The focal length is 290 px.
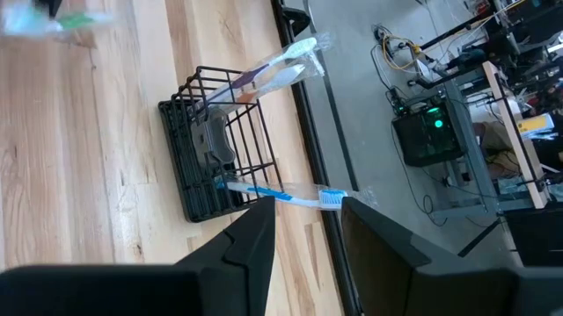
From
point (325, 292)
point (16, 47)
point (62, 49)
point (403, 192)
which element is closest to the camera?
point (16, 47)

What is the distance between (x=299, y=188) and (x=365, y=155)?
84.05 inches

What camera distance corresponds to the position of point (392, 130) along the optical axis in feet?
9.164

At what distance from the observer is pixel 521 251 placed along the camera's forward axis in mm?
3676

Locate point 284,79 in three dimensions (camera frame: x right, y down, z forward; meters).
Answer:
(0.003, -0.075, 0.266)

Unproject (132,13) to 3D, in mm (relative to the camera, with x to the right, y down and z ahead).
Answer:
(-195, -191, 370)

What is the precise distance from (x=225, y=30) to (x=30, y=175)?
341mm

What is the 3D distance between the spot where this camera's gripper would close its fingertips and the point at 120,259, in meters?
0.264

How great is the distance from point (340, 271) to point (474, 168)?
104.93 inches

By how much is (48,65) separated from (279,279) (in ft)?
1.241

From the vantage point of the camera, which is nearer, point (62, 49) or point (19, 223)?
point (19, 223)

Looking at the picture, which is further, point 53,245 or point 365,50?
point 365,50

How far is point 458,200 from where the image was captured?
315.2 centimetres

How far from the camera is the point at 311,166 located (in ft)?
1.700

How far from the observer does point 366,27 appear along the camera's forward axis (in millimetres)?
3038

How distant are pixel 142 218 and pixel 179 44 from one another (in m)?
0.247

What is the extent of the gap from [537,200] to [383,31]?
2259mm

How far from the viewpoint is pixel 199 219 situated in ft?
1.112

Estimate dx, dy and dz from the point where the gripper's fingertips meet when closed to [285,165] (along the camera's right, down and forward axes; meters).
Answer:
(-0.004, -0.009, 0.371)

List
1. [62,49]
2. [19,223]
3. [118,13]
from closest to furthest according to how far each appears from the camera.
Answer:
[19,223]
[62,49]
[118,13]

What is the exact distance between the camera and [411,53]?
3.563 meters

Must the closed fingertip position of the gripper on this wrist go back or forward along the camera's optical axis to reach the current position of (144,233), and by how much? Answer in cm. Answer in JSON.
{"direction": "forward", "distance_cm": 20.1}

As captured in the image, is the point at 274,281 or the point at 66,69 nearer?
the point at 66,69

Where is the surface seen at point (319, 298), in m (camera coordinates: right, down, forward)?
(0.060, 0.220, 0.453)

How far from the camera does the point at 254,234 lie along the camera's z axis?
7.3 cm

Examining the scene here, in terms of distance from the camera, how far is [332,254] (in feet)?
1.623

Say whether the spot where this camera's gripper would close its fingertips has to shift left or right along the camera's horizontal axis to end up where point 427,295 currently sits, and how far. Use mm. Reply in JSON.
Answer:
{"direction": "right", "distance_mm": 17}
